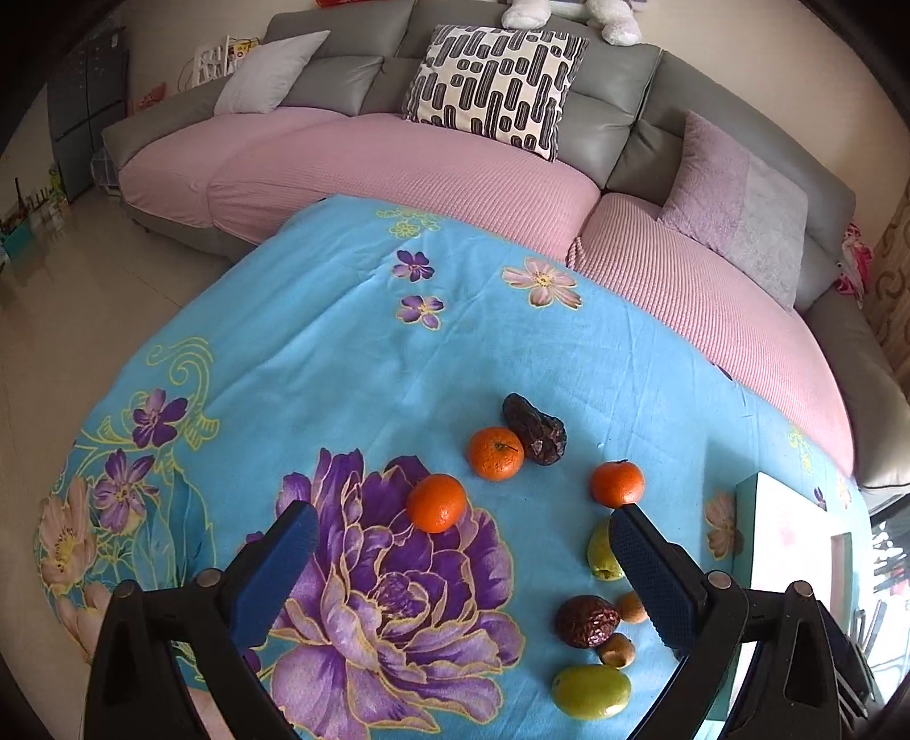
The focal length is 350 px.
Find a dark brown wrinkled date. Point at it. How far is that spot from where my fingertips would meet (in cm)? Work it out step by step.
Where the fingertips would meet: at (460, 492), depth ≈ 13.1 cm
Dark brown wrinkled date: at (541, 432), depth ≈ 22.5 cm
Forward = object depth − fingertip depth = 22.5 − 13.1 = 9.4 cm
Right of the fingertips ≈ 5.3 cm
Down from the fingertips ≈ -1.4 cm
Distance = √(forward² + right² + down²) = √(9.4² + 5.3² + (-1.4)²) = 10.9 cm
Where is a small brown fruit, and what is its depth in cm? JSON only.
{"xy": [617, 653], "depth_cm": 16.0}
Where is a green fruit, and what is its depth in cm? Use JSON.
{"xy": [604, 566], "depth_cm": 18.8}
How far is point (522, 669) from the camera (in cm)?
16.4
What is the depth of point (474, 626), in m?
0.176
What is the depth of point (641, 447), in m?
0.269
